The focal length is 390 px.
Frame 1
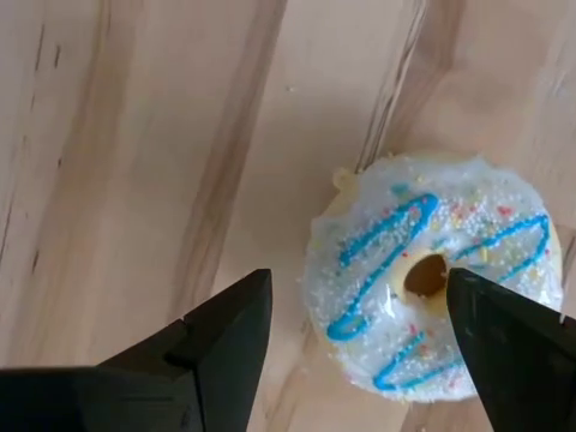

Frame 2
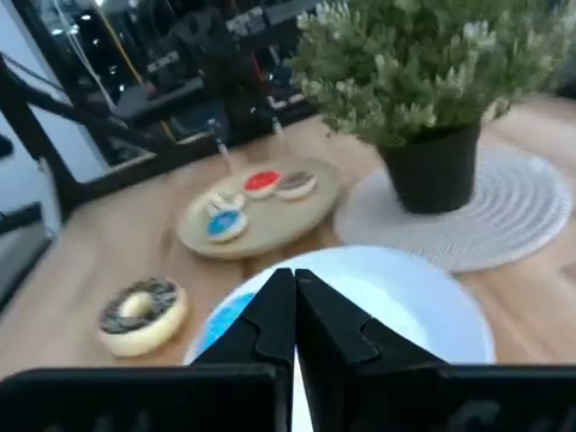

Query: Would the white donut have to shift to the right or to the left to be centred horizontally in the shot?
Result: Right.
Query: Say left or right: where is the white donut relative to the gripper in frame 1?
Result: Right.
